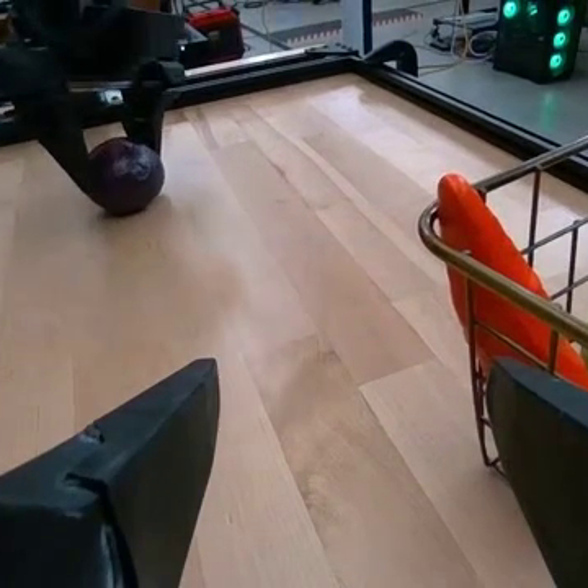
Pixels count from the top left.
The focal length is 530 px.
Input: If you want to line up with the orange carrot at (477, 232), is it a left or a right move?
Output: Right.
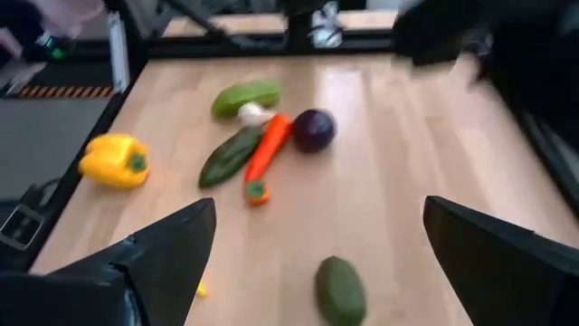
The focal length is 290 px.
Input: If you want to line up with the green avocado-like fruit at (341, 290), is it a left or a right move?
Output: Right.
